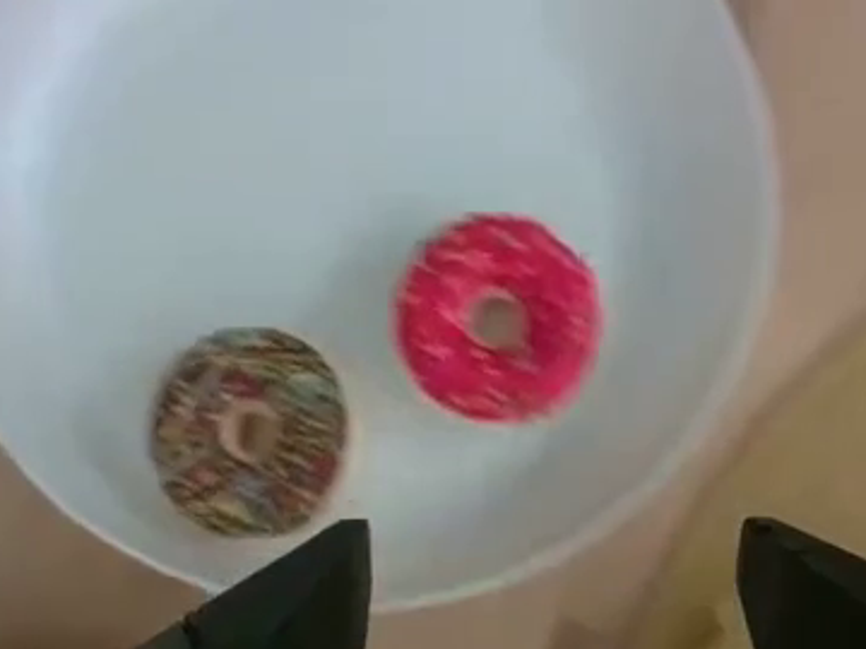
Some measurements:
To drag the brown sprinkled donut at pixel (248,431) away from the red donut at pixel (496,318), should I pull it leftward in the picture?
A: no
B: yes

B

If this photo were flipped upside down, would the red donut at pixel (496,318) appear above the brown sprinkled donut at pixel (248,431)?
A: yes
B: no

B

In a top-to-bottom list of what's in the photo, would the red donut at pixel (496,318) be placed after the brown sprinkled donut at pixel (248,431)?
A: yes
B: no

B

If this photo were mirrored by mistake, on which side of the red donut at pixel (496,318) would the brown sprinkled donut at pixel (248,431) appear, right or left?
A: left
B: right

B

